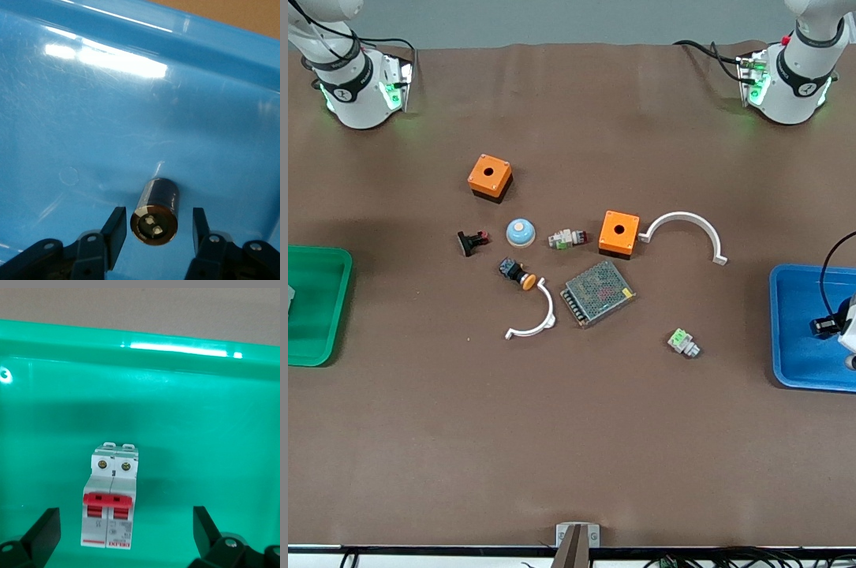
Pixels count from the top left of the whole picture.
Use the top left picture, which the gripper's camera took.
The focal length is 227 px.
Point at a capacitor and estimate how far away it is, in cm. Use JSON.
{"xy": [153, 213], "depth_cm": 13.8}
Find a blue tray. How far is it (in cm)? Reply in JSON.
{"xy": [247, 75], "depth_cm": 15.0}
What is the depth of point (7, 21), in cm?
15.6
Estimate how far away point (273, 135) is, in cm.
16.4
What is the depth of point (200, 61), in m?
0.150
